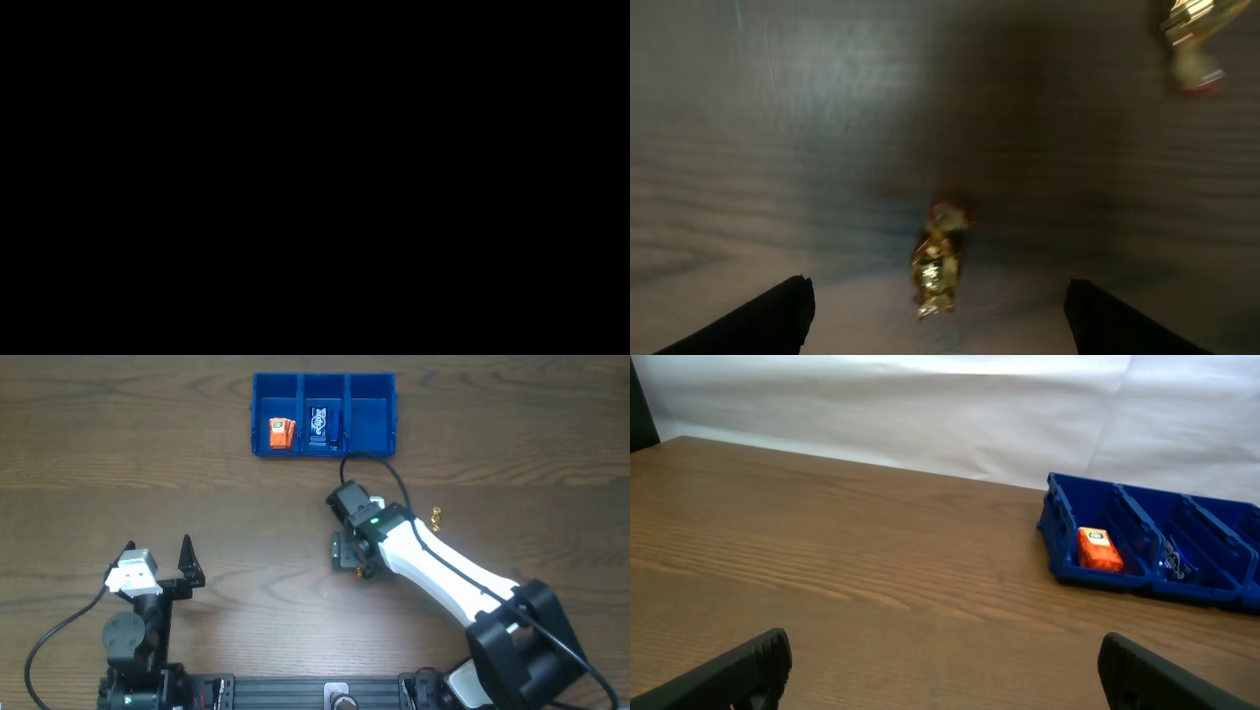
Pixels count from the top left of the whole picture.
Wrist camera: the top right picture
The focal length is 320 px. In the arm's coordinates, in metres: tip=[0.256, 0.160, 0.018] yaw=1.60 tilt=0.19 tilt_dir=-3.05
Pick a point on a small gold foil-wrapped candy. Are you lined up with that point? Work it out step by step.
Small gold foil-wrapped candy: at (937, 258)
Spot straight below the gripper: (945, 237)
Offset right in the image ≈ -0.003 m
Offset up in the image ≈ -0.008 m
Image right, in the arm's axes = (cos(yaw), sin(yaw)) = (cos(1.60), sin(1.60)) = (-0.029, 1.000)
Image up, in the arm's axes = (-sin(yaw), cos(yaw)) = (-1.000, -0.029)
Move = offset right · image right + offset up · image up = -0.003 · (-0.029, 1.000) + (-0.008) · (-1.000, -0.029) = (0.008, -0.003) m
Goal = tip + move = (0.256, 0.160) + (0.008, -0.003) = (0.264, 0.157) m
Distance to move = √(0.008² + (-0.003)²) = 0.009 m
Lined up (within 0.02 m)? 0.009 < 0.02, so yes
